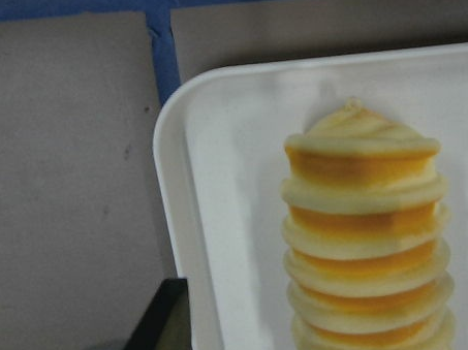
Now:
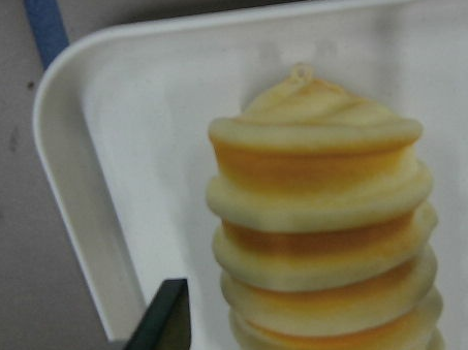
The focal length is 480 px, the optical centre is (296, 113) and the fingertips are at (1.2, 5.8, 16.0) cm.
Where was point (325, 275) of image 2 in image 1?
[370, 247]
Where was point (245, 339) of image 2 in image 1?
[301, 306]
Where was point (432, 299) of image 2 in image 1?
[447, 278]
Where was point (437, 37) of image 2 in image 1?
[450, 82]
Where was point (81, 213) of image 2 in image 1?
[176, 208]
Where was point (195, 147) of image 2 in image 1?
[266, 159]
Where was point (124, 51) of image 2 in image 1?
[223, 86]
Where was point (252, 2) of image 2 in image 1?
[318, 54]
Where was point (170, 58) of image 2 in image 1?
[256, 92]
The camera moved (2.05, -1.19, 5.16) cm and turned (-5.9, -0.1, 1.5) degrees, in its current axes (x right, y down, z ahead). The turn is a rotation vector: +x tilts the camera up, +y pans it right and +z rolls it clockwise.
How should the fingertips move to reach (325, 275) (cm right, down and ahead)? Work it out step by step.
In image 1: (370, 247)
Lens distortion: small
Corrected for the turn = (370, 247) rotated by (5.9, 0.1, -1.5) degrees = (372, 193)
Shift in y = 193 - 275 = -82 px
Pixels from centre = 193 - 113 = 80 px
Depth = (focal length × move down - pixels from centre × move ahead) / shift = (480 × (-1.19) - 80 × 5.16) / (-82) = (-571.2 - 412.8) / (-82) = -984 / (-82) = 12.0 cm
Right of the camera = (x - centre x) × depth / focal length = (325 - 296) × 12.0 / 480 = 0.7 cm
Down from the camera = (y - centre y) × depth / focal length = (275 - 113) × 12.0 / 480 = 4.0 cm
Offset = (right, down, depth) - fingertips = (0.7, 4.0, 12.0) - (1.2, 5.8, 16.0) = (-0.5, -1.8, -4.0) cm
Is that point where the fingertips would close? no
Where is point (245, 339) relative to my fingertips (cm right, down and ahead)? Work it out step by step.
In image 1: (301, 306)
Lens distortion: small
Corrected for the turn = (301, 306) rotated by (5.9, 0.1, -1.5) degrees = (306, 250)
Shift in y = 250 - 339 = -89 px
Pixels from centre = 250 - 113 = 137 px
Depth = (focal length × move down - pixels from centre × move ahead) / shift = (480 × (-1.19) - 137 × 5.16) / (-89) = (-571.2 - 706.92) / (-89) = -1278.12 / (-89) = 14.4 cm
Right of the camera = (x - centre x) × depth / focal length = (245 - 296) × 14.4 / 480 = -1.5 cm
Down from the camera = (y - centre y) × depth / focal length = (339 - 113) × 14.4 / 480 = 6.8 cm
Offset = (right, down, depth) - fingertips = (-1.5, 6.8, 14.4) - (1.2, 5.8, 16.0) = (-2.7, 1.0, -1.6) cm
Is that point where the fingertips would close? maybe
